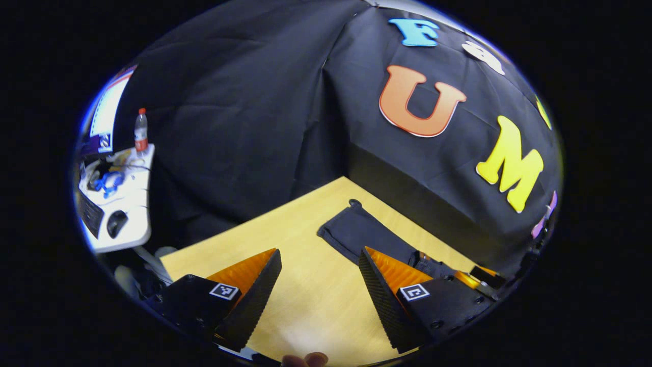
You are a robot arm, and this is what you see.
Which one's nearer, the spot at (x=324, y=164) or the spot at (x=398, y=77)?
the spot at (x=398, y=77)

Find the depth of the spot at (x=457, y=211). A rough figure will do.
approximately 0.48 m

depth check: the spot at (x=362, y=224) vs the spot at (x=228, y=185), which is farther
the spot at (x=228, y=185)

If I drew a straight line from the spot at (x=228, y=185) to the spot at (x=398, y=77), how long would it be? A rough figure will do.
approximately 0.90 m

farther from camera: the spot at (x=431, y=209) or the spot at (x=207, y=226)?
the spot at (x=207, y=226)

